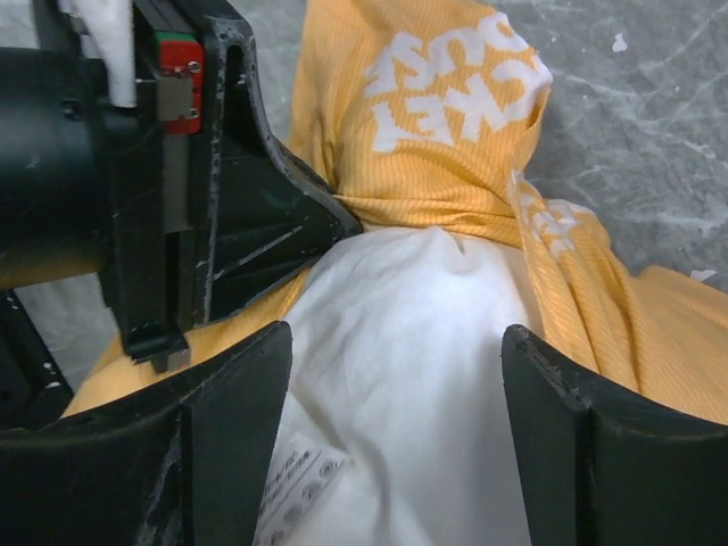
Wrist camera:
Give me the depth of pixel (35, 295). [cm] The depth of pixel (35, 295) is 33.2 cm.
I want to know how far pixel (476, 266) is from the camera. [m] The distance from the camera to pixel (476, 266) is 0.170 m.
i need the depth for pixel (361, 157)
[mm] The distance from the camera to pixel (361, 157) is 198 mm.
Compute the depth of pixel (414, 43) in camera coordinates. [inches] The range from the camera to pixel (414, 43) is 8.3 in.
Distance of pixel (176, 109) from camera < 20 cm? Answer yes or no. yes
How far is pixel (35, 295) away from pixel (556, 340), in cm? The segment joining pixel (35, 295) and pixel (556, 340) has a length of 32.3 cm.
